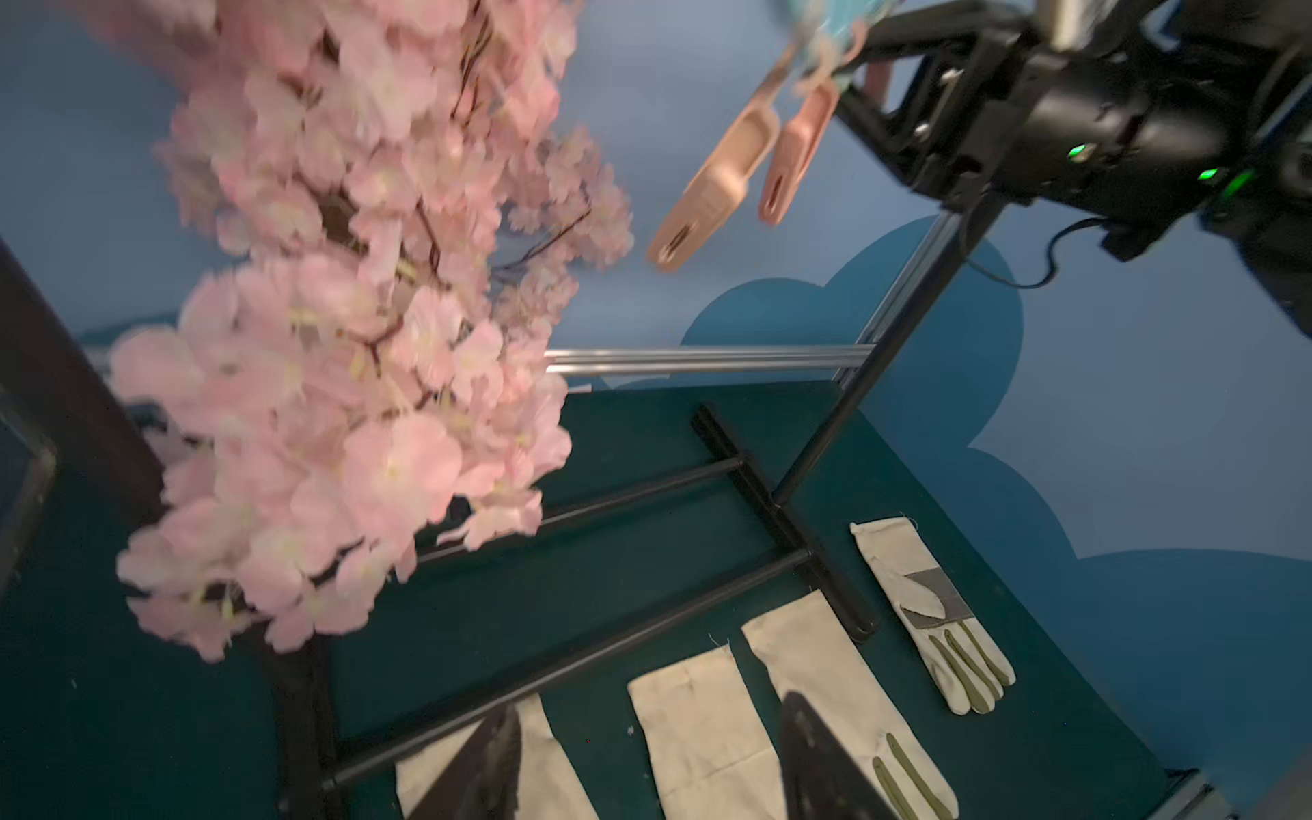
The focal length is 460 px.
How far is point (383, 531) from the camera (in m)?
0.15
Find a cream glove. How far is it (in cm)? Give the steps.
Location: (708, 741)
Edges: (651, 762), (765, 730)
Size in pixels = √((765 - 651)² + (762 - 730)²) = 118 px
True size ≈ 12.1 cm
Depth = focal length × true size / size in pixels = 460 × 12.1 / 118 = 47.2 cm
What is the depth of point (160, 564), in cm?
17.3
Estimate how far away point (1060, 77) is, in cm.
20.3
